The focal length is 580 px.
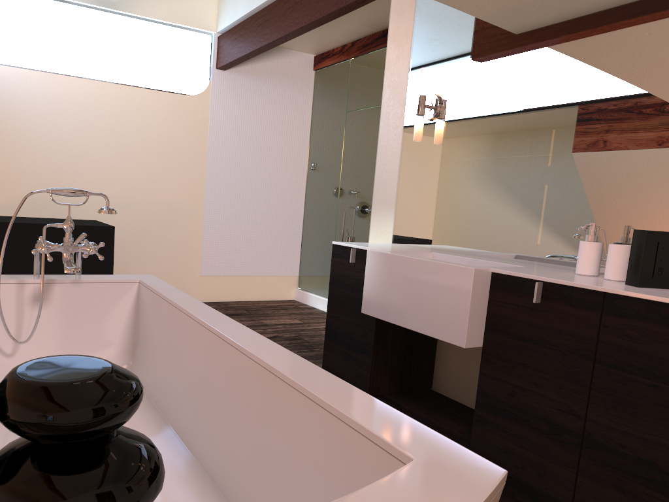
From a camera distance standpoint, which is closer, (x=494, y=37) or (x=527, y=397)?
(x=527, y=397)

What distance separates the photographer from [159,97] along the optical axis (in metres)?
5.18

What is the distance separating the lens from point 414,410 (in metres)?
2.40

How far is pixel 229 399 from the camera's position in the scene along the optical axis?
1501mm

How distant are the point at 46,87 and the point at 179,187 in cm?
132

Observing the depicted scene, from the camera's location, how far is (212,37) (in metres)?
5.38

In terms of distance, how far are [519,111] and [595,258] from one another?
734mm

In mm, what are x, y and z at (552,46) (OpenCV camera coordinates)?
(816, -854, 2168)

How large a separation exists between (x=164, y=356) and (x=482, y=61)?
1770 millimetres

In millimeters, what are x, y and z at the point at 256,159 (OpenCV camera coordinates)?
(-769, -1133, 5705)

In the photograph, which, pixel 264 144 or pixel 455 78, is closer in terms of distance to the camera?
pixel 455 78

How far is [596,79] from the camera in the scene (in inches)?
78.9

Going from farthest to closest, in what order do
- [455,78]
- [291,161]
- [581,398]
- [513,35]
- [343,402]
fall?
1. [291,161]
2. [455,78]
3. [513,35]
4. [581,398]
5. [343,402]

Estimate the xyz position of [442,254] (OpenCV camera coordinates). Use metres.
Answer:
(0.46, -0.08, 2.45)

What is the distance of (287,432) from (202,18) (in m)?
5.01

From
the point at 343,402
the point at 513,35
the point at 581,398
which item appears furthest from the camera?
the point at 513,35

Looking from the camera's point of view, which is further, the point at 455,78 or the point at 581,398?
the point at 455,78

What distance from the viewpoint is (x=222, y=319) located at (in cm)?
173

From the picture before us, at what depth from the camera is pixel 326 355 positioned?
2.83 meters

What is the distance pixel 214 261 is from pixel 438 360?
341 cm

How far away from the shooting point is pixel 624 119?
1.91m

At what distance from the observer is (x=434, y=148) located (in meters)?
2.71

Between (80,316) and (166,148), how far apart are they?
326 centimetres
